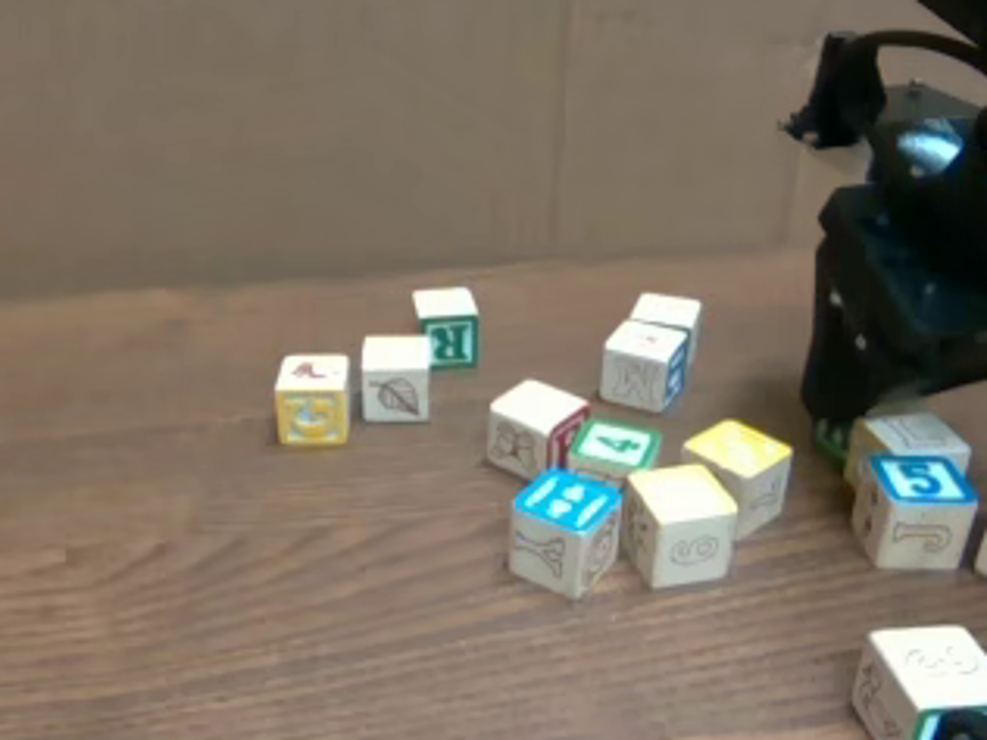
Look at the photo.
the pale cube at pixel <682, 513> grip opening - 3.7 cm
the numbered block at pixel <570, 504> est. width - 4.0 cm
